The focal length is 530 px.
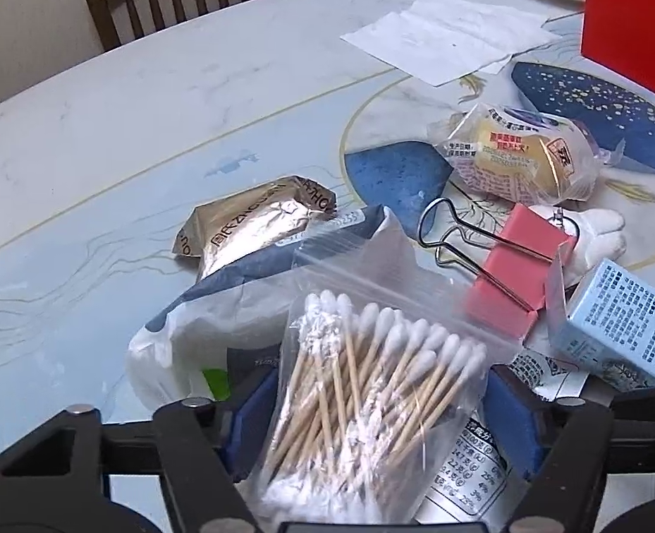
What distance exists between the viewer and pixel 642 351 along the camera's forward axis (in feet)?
0.534

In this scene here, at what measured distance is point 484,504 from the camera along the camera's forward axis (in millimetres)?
135

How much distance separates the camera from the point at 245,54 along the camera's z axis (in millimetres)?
484

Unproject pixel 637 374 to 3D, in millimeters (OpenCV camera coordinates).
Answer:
(111, 40, 165)

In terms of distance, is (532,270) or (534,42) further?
(534,42)

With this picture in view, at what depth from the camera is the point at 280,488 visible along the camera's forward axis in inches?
4.87

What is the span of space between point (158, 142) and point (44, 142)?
0.139m

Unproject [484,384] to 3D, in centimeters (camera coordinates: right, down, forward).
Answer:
(4.4, 3.4, 14.4)

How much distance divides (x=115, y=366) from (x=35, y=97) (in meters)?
0.430

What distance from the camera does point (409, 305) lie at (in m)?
0.159

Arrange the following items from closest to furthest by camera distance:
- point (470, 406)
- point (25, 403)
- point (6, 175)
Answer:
point (470, 406)
point (25, 403)
point (6, 175)

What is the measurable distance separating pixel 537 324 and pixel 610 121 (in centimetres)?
20.5

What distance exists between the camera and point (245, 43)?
1.661ft

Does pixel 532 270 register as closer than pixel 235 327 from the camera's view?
No

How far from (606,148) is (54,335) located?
35.7 cm

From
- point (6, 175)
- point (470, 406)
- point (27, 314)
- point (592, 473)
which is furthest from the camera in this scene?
point (6, 175)

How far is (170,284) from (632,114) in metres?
0.339

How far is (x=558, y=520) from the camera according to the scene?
0.192ft

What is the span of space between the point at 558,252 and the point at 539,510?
167mm

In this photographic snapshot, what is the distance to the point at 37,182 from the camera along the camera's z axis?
38.2 cm

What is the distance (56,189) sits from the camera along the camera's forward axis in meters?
0.369

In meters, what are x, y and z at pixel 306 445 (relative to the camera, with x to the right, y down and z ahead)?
(-0.006, 0.045, 0.129)

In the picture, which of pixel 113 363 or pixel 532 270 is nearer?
pixel 532 270
